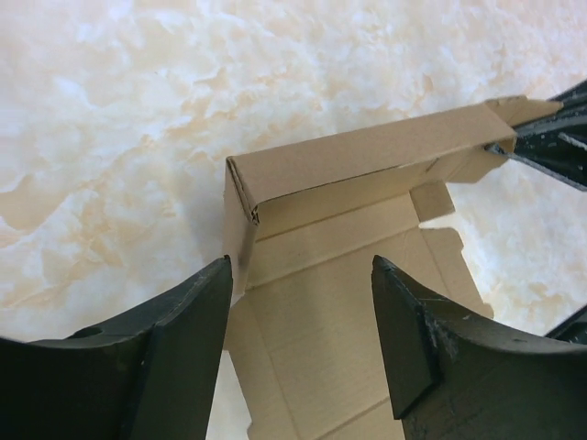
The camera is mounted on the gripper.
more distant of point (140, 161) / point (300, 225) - Point (140, 161).
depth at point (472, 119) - 6 inches.
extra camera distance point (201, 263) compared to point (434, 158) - 4 inches.
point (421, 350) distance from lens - 3 inches.
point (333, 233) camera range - 8 inches.
